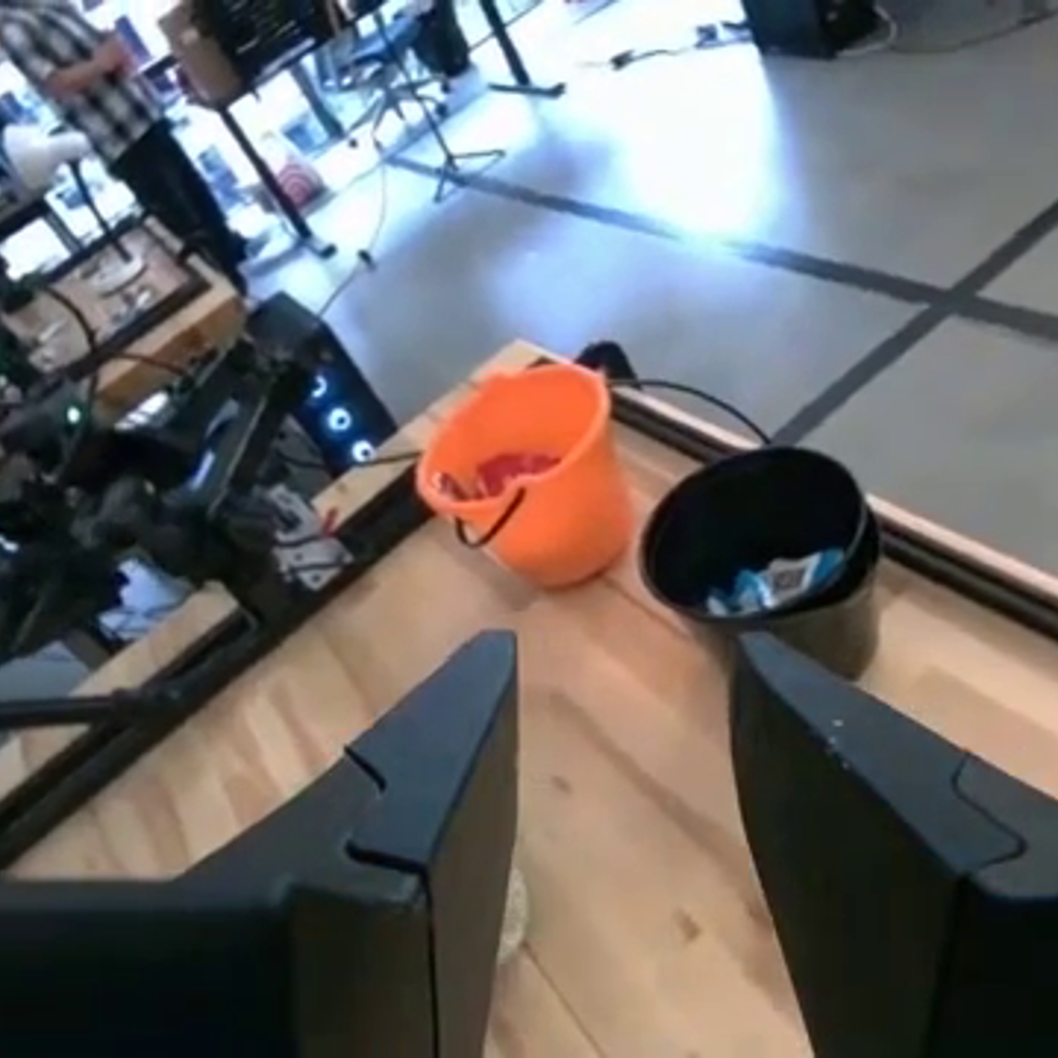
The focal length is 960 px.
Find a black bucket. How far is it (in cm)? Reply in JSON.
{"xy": [759, 509], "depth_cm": 64.2}
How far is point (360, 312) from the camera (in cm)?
366.2
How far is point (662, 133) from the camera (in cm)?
366.0
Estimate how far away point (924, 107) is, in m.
2.917
